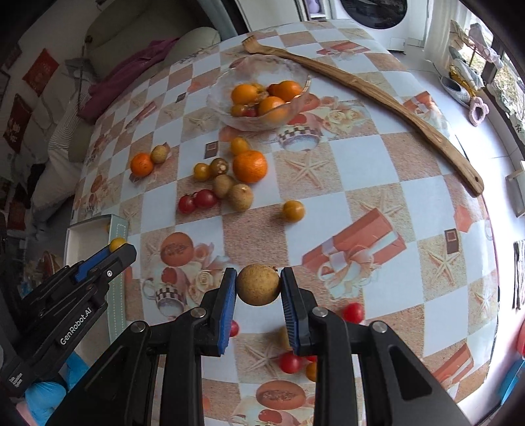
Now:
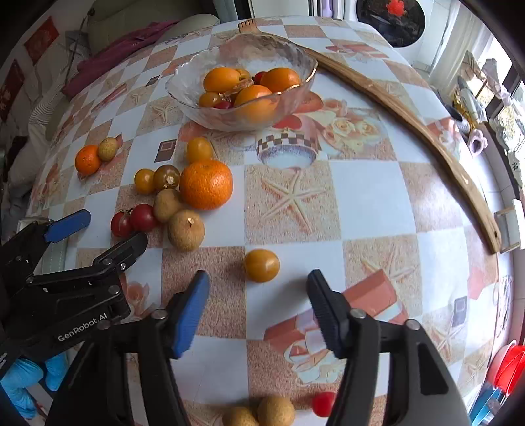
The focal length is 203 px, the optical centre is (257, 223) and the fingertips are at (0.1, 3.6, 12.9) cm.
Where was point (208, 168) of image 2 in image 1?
[251, 155]
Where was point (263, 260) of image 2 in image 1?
[294, 207]
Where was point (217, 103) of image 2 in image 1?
[245, 112]
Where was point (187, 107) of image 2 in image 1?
[226, 117]
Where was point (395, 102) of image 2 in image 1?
[374, 90]
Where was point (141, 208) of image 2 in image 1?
[203, 191]
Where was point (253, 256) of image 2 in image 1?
[287, 204]
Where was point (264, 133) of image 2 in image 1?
[282, 129]
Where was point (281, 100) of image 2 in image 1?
[290, 106]
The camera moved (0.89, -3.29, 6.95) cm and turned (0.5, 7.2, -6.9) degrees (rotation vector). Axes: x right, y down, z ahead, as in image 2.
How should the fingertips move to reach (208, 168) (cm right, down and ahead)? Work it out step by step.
Same point in image 1: (251, 155)
Lens distortion: small
Without the rotation = (251, 155) rotated by (-0.5, -7.2, 6.9) degrees = (234, 155)
Shift in x = 234 - 208 = 26 px
Pixels from centre = 234 - 257 = -23 px
Depth = (focal length * move right - pixels from centre * move ahead) / shift = (203 * 0.89 - (-23) * 6.95) / 26 = (180.67 - (-159.85)) / 26 = 340.52 / 26 = 13.1 cm
Right of the camera ~ -3.3 cm
Down from the camera ~ -3.8 cm
Offset = (right, down, depth) - fingertips = (-3.3, -3.8, 13.1) - (0.1, 3.6, 12.9) = (-3.4, -7.4, 0.2) cm
Between the fingers? no
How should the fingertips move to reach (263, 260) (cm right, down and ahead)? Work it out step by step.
Same point in image 1: (294, 207)
Lens distortion: small
Without the rotation = (294, 207) rotated by (-0.5, -7.2, 6.9) degrees = (270, 212)
Shift in y = 212 - 260 = -48 px
Pixels from centre = 212 - 223 = -11 px
Depth = (focal length * move down - pixels from centre * move ahead) / shift = (203 * (-3.29) - (-11) * 6.95) / (-48) = (-667.87 - (-76.45)) / (-48) = -591.42 / (-48) = 12.3 cm
Right of the camera = (x - centre x) * depth / focal length = (263 - 257) * 12.3 / 203 = 0.4 cm
Down from the camera = (y - centre y) * depth / focal length = (260 - 223) * 12.3 / 203 = 2.2 cm
Offset = (right, down, depth) - fingertips = (0.4, 2.2, 12.3) - (0.1, 3.6, 12.9) = (0.3, -1.4, -0.6) cm
Between the fingers? maybe
